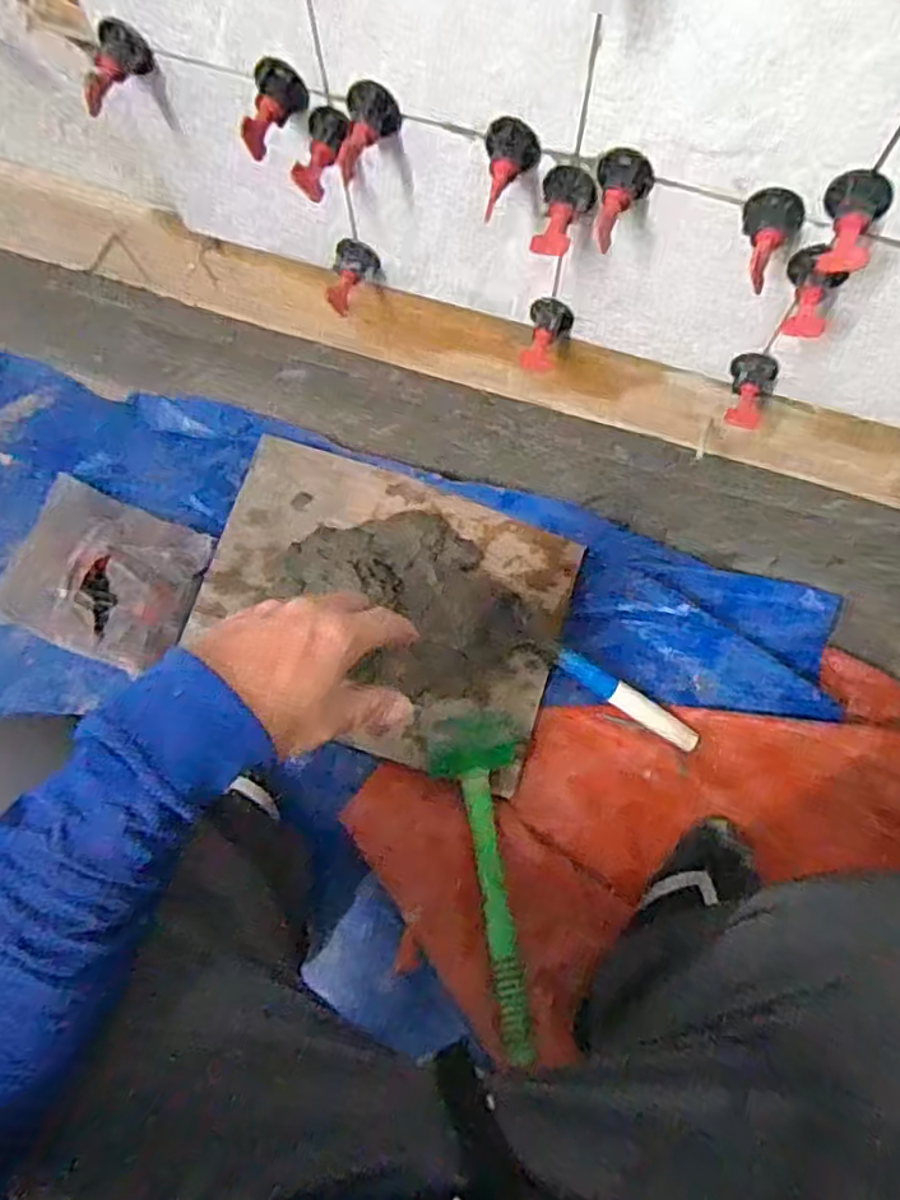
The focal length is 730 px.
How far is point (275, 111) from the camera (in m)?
0.405
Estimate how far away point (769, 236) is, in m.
0.383
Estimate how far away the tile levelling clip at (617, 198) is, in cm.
40.7
